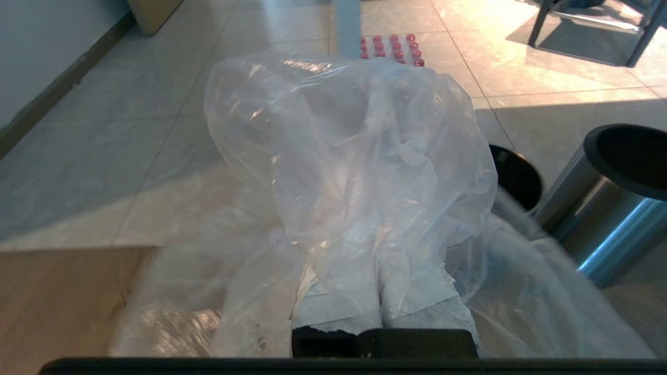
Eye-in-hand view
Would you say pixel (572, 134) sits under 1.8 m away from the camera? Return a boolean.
true
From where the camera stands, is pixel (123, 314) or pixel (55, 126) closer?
pixel (123, 314)
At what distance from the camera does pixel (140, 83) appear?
1.564 m
